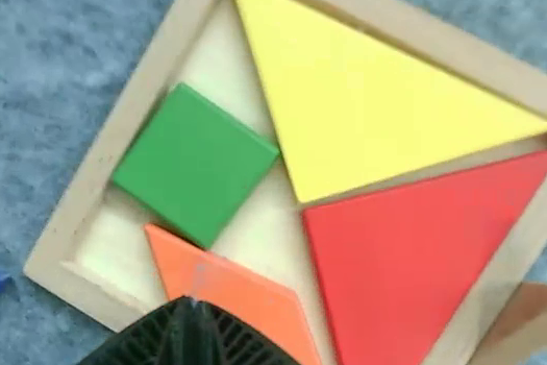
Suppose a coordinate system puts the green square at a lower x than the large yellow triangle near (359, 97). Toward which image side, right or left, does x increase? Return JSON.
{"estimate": "right"}

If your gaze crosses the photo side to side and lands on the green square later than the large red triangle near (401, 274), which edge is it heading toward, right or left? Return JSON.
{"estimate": "left"}

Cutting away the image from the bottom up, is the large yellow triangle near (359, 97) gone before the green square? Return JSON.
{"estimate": "no"}

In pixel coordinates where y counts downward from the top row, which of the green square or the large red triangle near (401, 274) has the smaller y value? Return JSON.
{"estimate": "the green square"}

